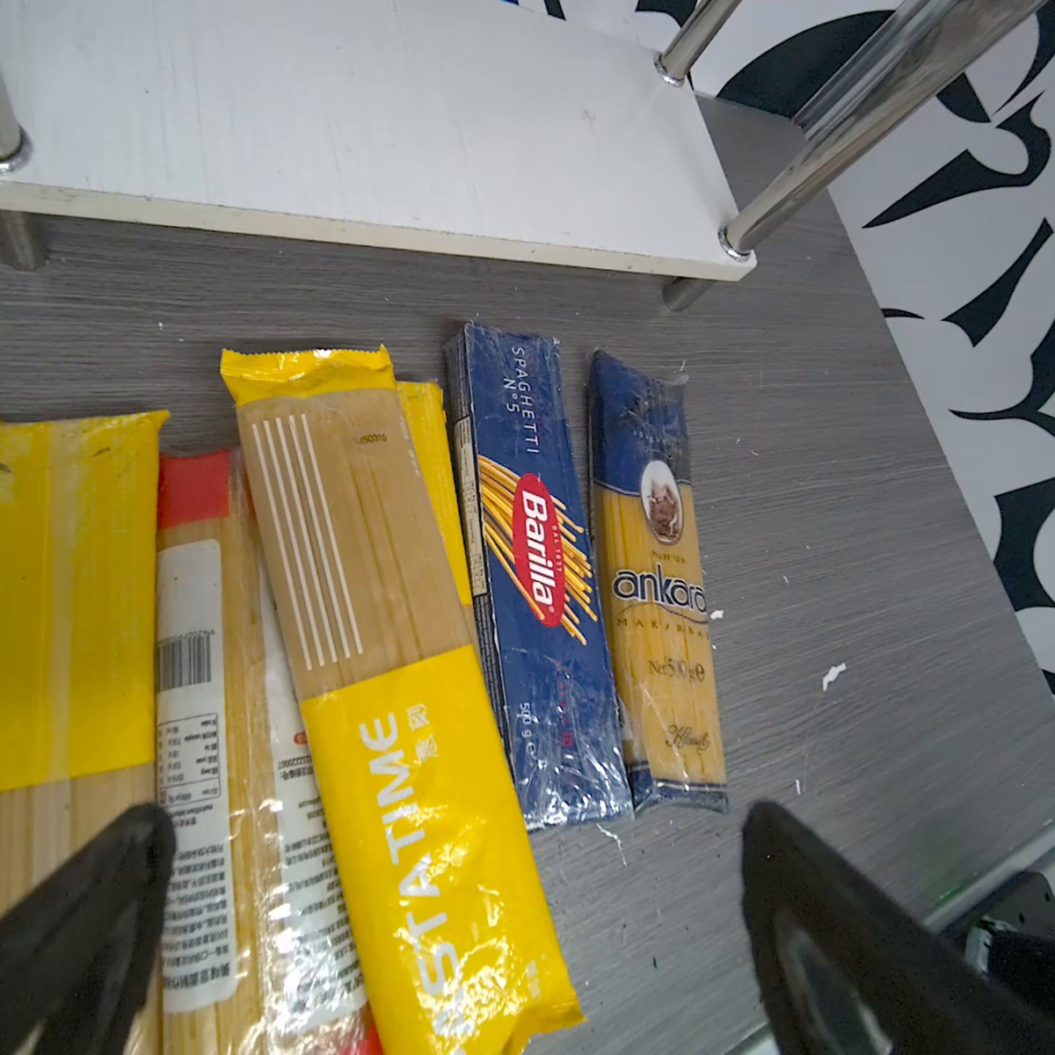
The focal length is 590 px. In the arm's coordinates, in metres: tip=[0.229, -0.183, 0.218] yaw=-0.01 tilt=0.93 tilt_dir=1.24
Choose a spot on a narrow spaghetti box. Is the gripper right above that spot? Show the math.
Narrow spaghetti box: pixel (523, 499)
Spot straight below the gripper: (275, 805)
Error right in the image: about 0.124 m
Error up in the image: about 0.146 m
Image right, in the arm's axes = (cos(yaw), sin(yaw)) = (cos(-0.01), sin(-0.01)) = (1.000, -0.010)
Image up, in the arm's axes = (-sin(yaw), cos(yaw)) = (0.010, 1.000)
Move = error right * image right + error up * image up = 0.124 * (1.000, -0.010) + 0.146 * (0.010, 1.000) = (0.125, 0.145) m
Goal = tip + move = (0.229, -0.183) + (0.125, 0.145) = (0.354, -0.038) m
Length of the move = sqrt(0.125^2 + 0.145^2) = 0.191 m
Lined up (within 0.02 m)? 0.191 >= 0.02, so no
